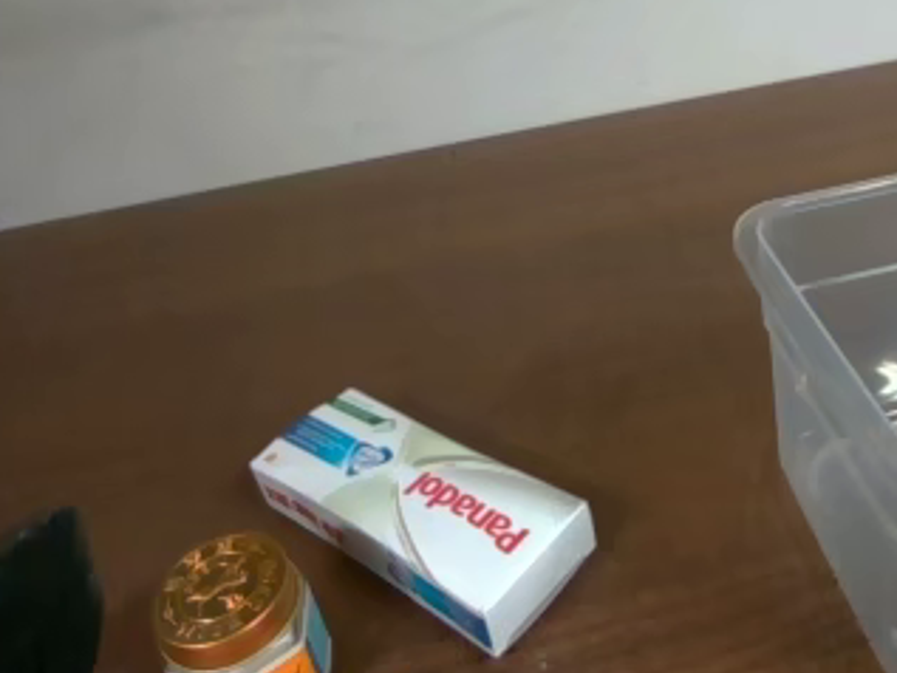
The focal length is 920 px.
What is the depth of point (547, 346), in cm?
41.5
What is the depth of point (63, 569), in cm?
8.9
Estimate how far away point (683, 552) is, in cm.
30.7
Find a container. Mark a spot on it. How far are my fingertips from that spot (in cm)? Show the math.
Where the fingertips would meet: at (539, 551), depth ≈ 9.5 cm
Container: at (241, 629), depth ≈ 23.9 cm
Ahead = object depth - fingertip depth = 23.9 - 9.5 = 14.4 cm
Right of the fingertips ≈ -7.9 cm
Down from the fingertips ≈ 7.2 cm
Distance = √(ahead² + right² + down²) = √(14.4² + (-7.9)² + 7.2²) = 17.9 cm
